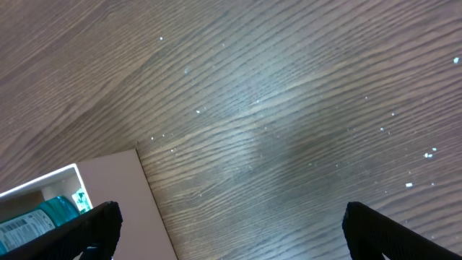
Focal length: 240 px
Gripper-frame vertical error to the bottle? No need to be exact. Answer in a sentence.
The bottle is 16 cm down.
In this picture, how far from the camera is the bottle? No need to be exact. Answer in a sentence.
The bottle sits about 29 cm away.
